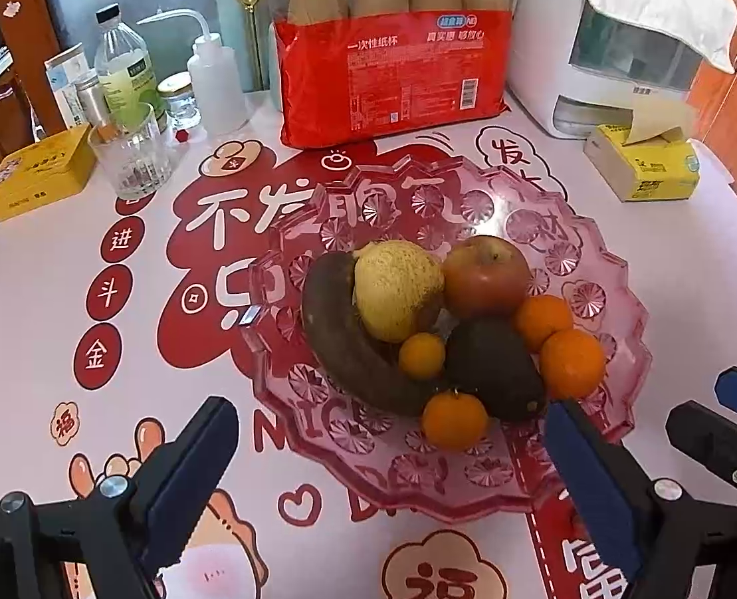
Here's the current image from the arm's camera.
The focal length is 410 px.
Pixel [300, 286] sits 11 inches from the camera.
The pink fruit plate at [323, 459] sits 8 inches from the camera.
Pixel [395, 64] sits 15 inches from the camera.
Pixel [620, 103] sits 15 inches from the camera.
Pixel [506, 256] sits 11 inches from the camera.
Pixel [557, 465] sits 4 inches from the camera.
